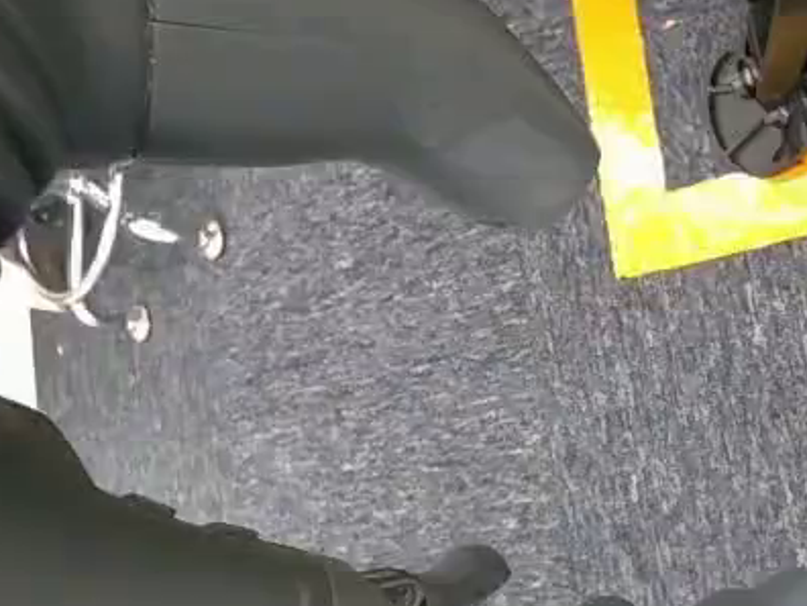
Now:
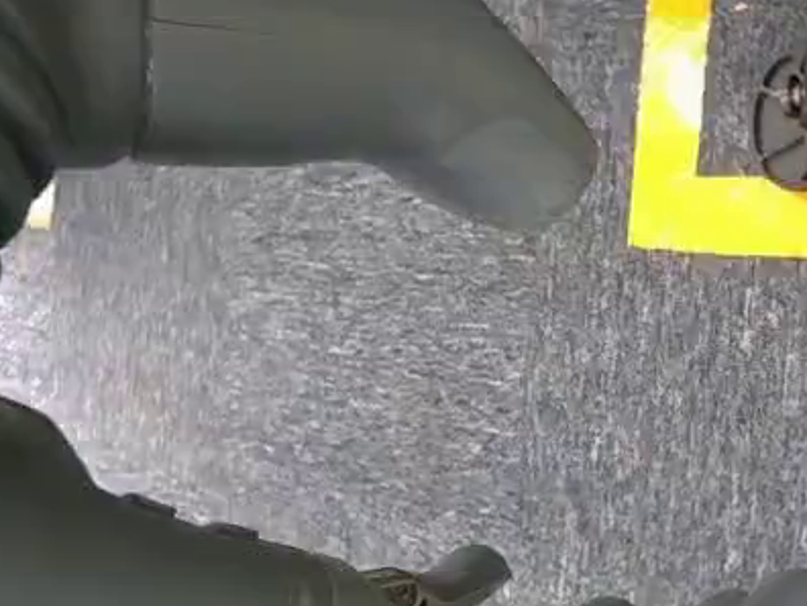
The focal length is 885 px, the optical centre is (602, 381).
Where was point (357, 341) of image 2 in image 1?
[369, 448]
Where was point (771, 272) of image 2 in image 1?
[765, 262]
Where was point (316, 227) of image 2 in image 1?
[304, 351]
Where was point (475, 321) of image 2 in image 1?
[482, 396]
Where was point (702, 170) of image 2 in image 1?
[671, 186]
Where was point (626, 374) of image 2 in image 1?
[646, 404]
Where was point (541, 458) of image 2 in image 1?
[580, 514]
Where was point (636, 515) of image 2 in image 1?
[692, 543]
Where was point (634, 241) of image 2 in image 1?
[622, 273]
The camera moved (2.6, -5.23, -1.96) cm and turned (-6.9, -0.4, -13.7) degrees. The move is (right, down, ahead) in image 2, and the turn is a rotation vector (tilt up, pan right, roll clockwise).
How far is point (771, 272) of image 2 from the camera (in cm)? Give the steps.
In image 1: (765, 262)
Lens distortion: small
Without the rotation = (765, 262) rotated by (6.9, 0.4, 13.7) degrees = (812, 196)
Parallax in y = 196 − 272 = -76 px
Pixels from centre = 196 − 381 = -185 px
Depth = (focal length × move down − pixels from centre × move ahead) / parallax = (885 × (-5.23) − (-185) × (-1.96)) / (-76) = (-4628.55 − 362.6) / (-76) = -4991.15 / (-76) = 65.7 cm
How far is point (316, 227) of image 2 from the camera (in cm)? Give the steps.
In image 1: (304, 351)
Lens distortion: small
Without the rotation = (304, 351) rotated by (6.9, 0.4, 13.7) degrees = (335, 174)
Parallax in y = 174 − 227 = -53 px
Pixels from centre = 174 − 381 = -207 px
Depth = (focal length × move down − pixels from centre × move ahead) / parallax = (885 × (-5.23) − (-207) × (-1.96)) / (-53) = (-4628.55 − 405.72) / (-53) = -5034.27 / (-53) = 95.0 cm
